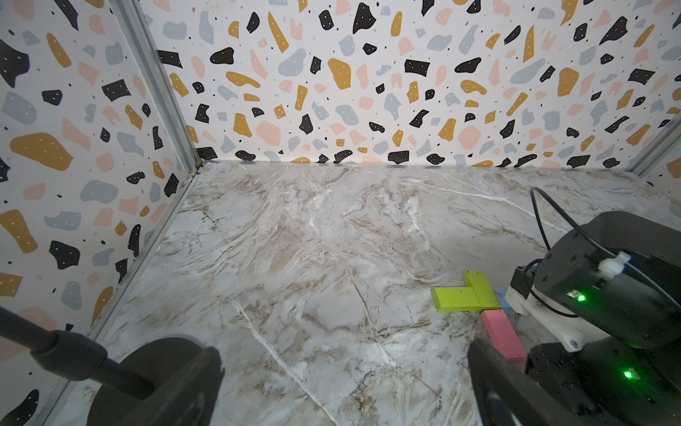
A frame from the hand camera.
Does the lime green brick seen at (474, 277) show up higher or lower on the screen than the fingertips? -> Higher.
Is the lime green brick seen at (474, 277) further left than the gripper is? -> No.
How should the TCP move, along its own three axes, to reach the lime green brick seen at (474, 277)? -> 0.212 metres to the right, 0.149 metres down, 0.229 metres forward.
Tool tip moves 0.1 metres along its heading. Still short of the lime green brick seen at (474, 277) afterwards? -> Yes.
